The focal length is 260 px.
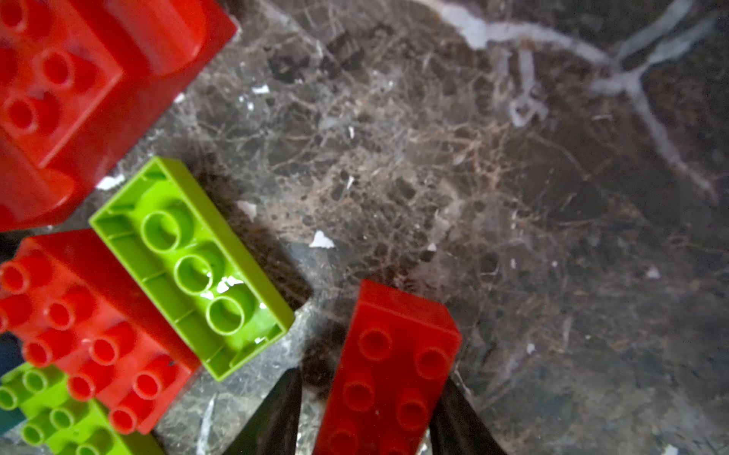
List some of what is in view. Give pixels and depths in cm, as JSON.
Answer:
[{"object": "upturned lime brick", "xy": [189, 264], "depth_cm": 8.7}, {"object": "studs-up red brick", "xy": [90, 331], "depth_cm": 8.2}]

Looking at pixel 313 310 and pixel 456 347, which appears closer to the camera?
pixel 456 347

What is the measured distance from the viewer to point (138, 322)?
8.3cm

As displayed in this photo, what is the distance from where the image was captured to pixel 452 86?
7.9cm

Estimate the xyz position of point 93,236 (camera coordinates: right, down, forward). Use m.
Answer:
(-0.099, 0.000, 0.094)

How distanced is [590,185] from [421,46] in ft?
0.220

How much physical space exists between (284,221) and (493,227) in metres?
0.071

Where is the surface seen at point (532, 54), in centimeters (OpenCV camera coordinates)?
(5.1, -5.0, 7.6)

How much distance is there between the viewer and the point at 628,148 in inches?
3.10

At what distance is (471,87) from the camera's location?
79 mm

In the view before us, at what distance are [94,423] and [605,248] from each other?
0.198 m

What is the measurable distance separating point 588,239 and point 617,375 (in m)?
0.049

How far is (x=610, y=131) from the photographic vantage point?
3.08 inches

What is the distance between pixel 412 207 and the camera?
0.086 meters

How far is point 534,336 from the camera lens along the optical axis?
3.57 inches

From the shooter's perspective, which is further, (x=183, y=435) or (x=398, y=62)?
(x=183, y=435)

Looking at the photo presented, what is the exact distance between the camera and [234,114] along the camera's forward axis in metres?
0.085
